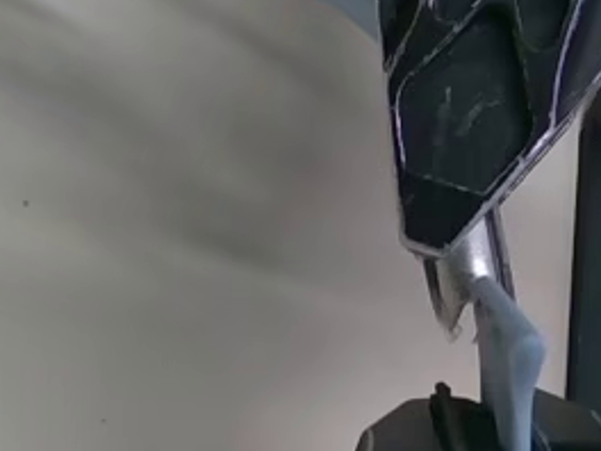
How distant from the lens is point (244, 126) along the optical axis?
17.5cm

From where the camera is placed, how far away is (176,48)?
170 mm

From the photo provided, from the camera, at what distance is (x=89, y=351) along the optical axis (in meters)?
0.146

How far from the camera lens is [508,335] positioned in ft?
0.242

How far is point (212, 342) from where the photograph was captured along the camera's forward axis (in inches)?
6.28

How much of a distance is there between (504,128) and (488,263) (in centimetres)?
1.4

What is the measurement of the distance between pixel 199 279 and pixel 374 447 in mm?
90

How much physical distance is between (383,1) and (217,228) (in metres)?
0.082

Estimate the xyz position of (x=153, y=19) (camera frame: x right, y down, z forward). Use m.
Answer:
(-0.026, -0.037, 0.168)

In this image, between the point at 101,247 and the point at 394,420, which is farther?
the point at 101,247

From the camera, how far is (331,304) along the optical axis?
0.177m

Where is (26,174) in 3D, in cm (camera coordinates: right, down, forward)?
(-4.3, -0.8, 14.7)

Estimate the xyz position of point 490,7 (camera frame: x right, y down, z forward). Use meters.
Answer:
(0.018, -0.020, 0.085)

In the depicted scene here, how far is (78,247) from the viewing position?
14.9 cm

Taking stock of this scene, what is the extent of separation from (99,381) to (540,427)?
90 millimetres

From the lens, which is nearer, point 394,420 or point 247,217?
point 394,420

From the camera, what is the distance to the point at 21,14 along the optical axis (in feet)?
0.503

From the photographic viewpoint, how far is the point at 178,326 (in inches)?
6.16

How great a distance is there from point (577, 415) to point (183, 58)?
11.6cm
